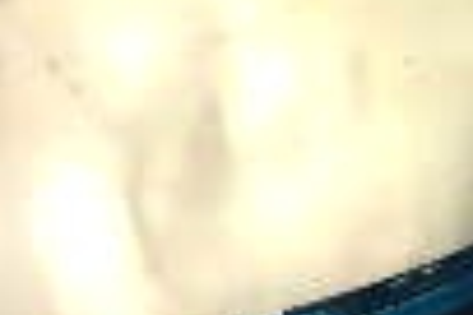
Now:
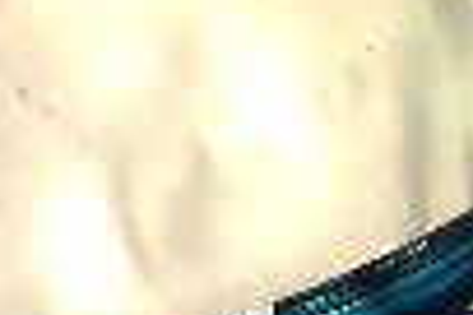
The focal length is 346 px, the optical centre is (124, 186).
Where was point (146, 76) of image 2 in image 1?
[181, 62]
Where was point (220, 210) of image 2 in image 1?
[242, 210]
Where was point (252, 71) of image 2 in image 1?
[291, 70]
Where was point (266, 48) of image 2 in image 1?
[308, 48]
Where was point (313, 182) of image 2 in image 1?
[338, 192]
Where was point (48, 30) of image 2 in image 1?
[84, 3]
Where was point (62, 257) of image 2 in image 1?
[74, 240]
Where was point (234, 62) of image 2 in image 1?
[274, 59]
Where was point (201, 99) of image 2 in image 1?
[236, 93]
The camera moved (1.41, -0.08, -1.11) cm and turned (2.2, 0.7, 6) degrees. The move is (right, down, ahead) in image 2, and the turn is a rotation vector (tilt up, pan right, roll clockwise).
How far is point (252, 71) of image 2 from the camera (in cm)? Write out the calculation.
Same point in image 1: (291, 70)
Lens distortion: too large to triangulate
Estimated depth ≈ 26.4 cm
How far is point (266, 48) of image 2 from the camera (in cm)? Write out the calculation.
Same point in image 1: (308, 48)
Lens distortion: too large to triangulate
Estimated depth ≈ 25.9 cm
